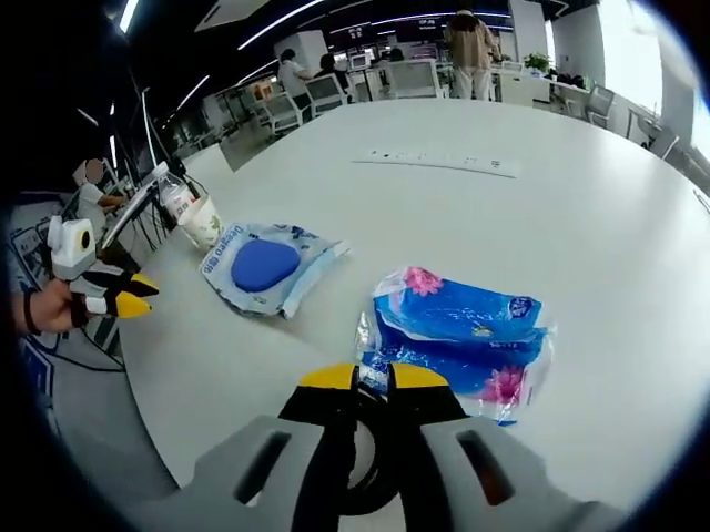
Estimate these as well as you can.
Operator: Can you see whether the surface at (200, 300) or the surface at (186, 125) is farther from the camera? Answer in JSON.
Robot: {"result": "surface at (186, 125)"}
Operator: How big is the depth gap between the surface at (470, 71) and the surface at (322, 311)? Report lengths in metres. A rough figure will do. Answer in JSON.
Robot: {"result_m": 1.42}
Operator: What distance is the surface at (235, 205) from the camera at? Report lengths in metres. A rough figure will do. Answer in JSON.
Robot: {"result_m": 0.44}
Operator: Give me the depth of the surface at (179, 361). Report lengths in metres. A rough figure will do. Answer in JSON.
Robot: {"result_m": 0.20}
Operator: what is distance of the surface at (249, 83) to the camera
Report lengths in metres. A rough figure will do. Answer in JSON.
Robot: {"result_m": 3.85}
